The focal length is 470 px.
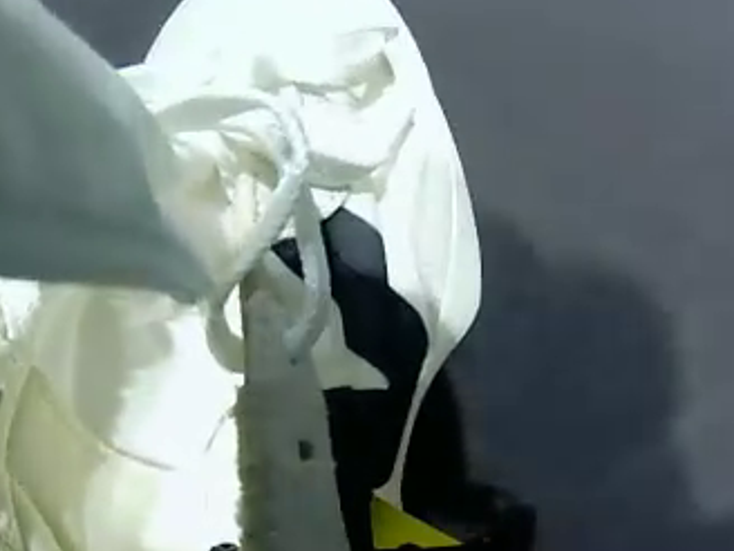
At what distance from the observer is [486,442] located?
0.603 ft

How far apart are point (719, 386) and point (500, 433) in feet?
0.38

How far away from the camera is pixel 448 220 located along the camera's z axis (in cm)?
18.7

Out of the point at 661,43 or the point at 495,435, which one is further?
the point at 661,43

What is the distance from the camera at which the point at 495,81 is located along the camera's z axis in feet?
0.71

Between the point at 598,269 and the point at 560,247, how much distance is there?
2.0 cm

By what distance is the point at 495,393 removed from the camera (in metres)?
0.19

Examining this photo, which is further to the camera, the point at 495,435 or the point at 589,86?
the point at 589,86

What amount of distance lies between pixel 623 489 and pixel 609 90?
0.20 m

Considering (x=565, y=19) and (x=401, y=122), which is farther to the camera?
(x=565, y=19)

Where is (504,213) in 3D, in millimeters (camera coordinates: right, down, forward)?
(60, -28, 203)

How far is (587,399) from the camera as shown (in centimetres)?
18.4

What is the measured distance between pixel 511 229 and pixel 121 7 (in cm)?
28.2

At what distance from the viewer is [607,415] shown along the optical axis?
0.18 meters

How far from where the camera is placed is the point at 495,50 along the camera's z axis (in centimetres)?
22.1

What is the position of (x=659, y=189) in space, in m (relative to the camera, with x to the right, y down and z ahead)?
(0.143, -0.046, 0.200)

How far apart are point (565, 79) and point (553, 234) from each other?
0.09m

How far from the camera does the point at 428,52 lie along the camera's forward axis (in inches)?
8.76

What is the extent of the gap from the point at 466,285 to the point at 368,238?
0.148 ft

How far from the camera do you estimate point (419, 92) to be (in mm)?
200

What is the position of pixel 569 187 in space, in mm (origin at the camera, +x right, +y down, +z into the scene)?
(93, -42, 203)
